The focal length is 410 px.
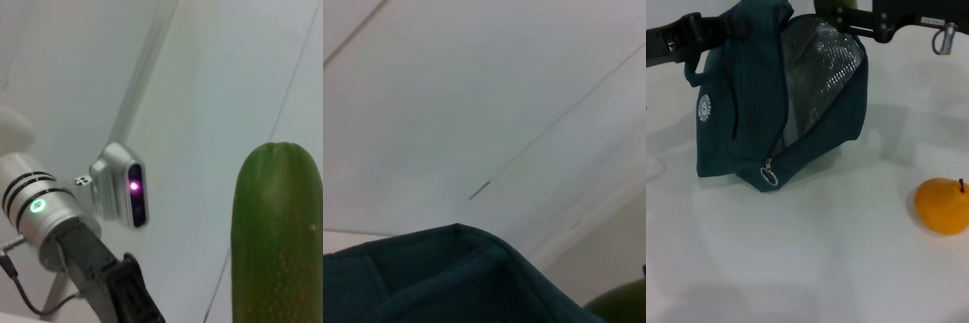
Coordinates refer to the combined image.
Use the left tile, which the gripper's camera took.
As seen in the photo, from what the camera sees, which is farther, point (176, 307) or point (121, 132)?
point (121, 132)

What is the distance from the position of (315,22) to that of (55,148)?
81.8 cm

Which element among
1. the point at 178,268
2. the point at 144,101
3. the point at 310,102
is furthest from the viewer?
the point at 144,101

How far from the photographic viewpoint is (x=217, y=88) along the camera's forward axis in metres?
0.801

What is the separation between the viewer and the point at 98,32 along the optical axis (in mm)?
1158

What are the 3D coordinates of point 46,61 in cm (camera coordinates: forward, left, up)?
(113.2, 31.1, 27.4)

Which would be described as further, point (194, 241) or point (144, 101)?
point (144, 101)

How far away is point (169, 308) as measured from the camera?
2.326 feet

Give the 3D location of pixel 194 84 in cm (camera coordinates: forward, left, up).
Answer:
(88.7, -7.1, 16.7)

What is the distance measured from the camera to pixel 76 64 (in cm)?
115.6

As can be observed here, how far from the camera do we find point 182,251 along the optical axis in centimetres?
72.9

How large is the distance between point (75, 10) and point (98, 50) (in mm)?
117

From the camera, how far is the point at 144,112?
107.8 cm

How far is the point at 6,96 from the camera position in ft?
3.692

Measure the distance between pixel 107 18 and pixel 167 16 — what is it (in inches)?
6.71

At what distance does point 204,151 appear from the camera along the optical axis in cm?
77.1

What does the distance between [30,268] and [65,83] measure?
0.512m
